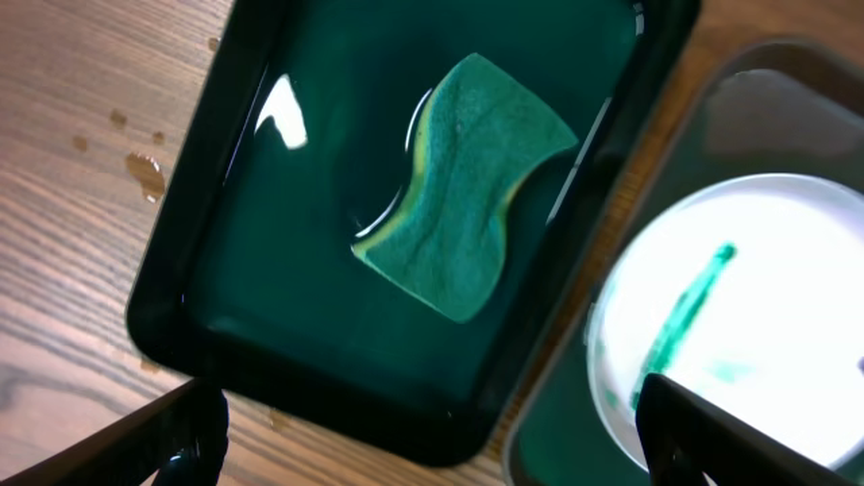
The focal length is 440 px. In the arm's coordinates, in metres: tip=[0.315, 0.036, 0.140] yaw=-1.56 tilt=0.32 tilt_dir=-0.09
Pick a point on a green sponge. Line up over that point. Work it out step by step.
Green sponge: at (490, 130)
Where the gripper would land: (423, 278)
Gap right in the image ≈ 0.031 m
Gap up in the image ≈ 0.072 m
Image right, in the arm's axes = (cos(yaw), sin(yaw)) = (cos(-1.56), sin(-1.56)) = (0.011, -1.000)
Image up, in the arm's axes = (-sin(yaw), cos(yaw)) = (1.000, 0.011)
Move = gap right × image right + gap up × image up = 0.031 × (0.011, -1.000) + 0.072 × (1.000, 0.011) = (0.072, -0.030) m
Target = tip + move = (0.315, 0.036) + (0.072, -0.030) = (0.387, 0.006) m
Length of the move = √(0.072² + (-0.030)²) = 0.078 m
Lined up already (within 0.02 m)? 0.078 ≥ 0.02, so no
